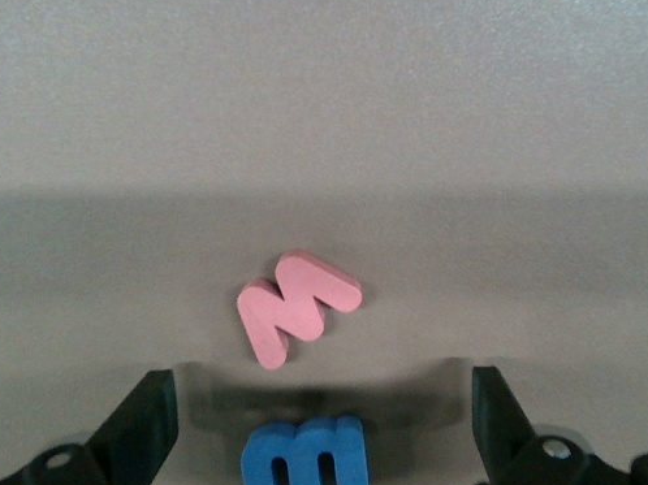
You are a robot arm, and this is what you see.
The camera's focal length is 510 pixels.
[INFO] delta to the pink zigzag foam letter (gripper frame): 3 millimetres left, 37 millimetres up and 19 millimetres back
